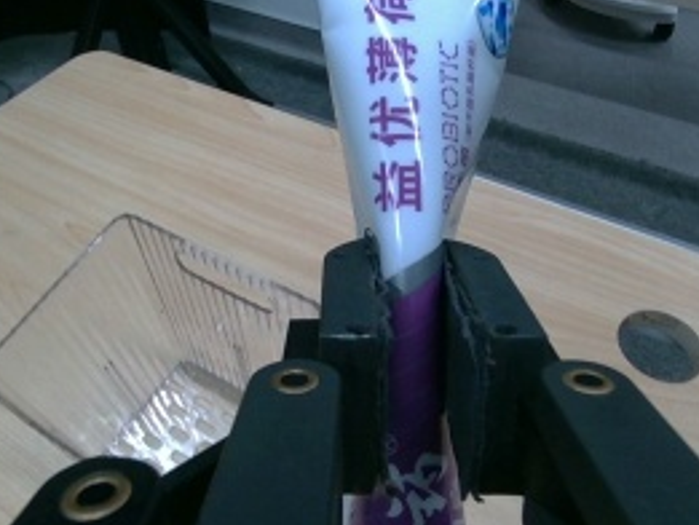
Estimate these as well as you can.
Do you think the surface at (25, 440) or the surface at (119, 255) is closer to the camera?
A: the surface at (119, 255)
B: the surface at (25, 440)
A
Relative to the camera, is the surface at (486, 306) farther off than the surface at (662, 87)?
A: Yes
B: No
B
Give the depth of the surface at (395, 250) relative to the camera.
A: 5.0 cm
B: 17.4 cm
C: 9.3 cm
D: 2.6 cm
C
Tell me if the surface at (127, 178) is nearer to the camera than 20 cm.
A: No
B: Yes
A
